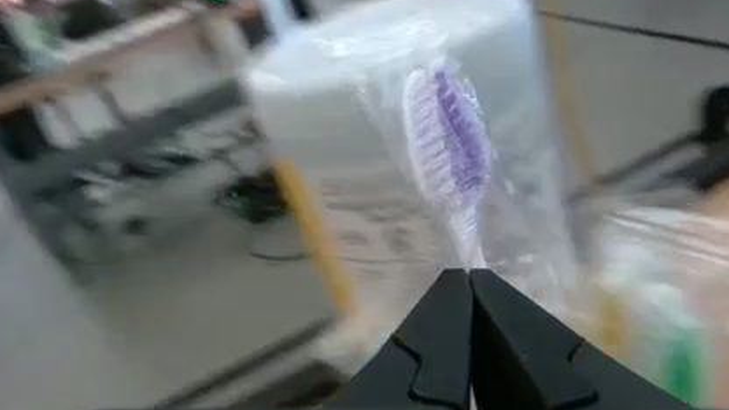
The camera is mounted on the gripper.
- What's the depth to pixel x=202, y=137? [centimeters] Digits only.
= 283.6
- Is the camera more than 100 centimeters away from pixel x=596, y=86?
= yes
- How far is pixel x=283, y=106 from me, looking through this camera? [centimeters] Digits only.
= 17.9
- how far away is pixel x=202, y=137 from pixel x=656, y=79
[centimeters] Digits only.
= 213.8
